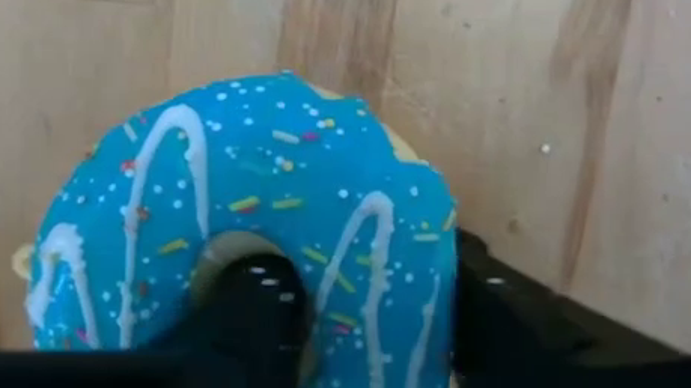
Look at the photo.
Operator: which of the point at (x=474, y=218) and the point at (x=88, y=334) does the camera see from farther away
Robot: The point at (x=474, y=218)
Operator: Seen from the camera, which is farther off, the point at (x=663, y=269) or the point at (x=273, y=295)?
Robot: The point at (x=663, y=269)
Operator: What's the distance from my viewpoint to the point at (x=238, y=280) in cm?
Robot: 8.0cm
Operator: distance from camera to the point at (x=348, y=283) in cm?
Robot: 7.8cm
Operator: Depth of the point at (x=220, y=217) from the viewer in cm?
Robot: 7.7cm
